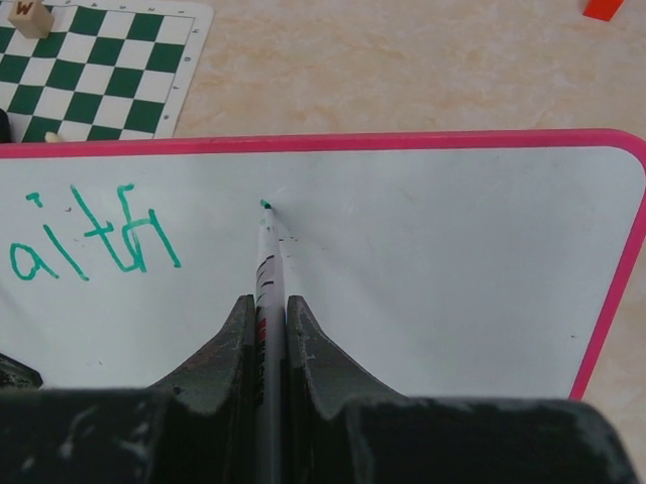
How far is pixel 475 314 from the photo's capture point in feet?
0.697

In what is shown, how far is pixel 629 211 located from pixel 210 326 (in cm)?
19.4

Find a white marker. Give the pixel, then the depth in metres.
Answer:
(268,257), 0.165 metres

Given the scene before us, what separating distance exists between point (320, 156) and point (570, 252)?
11.3 centimetres

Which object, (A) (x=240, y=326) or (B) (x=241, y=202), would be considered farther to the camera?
(B) (x=241, y=202)

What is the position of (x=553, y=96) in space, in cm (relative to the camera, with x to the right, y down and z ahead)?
(21.4, -13.6, 42.3)

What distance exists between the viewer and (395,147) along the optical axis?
0.173m

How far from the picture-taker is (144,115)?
0.445 m

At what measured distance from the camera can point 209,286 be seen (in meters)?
0.213

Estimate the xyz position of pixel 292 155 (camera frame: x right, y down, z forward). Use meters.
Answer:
(-0.013, -0.035, 0.178)

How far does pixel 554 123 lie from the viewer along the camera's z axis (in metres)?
0.416

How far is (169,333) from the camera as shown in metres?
0.231

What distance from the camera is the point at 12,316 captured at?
229mm

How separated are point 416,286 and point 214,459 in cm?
16.9

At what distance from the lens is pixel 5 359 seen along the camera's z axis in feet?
0.802

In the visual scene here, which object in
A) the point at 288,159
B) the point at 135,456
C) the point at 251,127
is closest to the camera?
the point at 135,456

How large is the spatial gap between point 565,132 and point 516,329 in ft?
0.314

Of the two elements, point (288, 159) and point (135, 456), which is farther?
point (288, 159)
